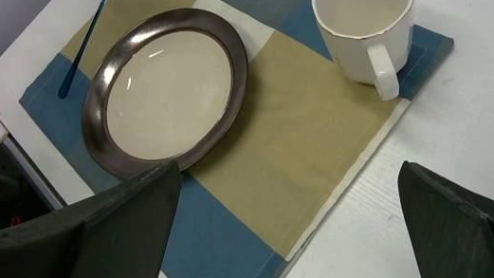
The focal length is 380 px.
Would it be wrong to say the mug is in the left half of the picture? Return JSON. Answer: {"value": "yes"}
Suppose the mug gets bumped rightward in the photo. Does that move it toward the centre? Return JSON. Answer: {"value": "no"}
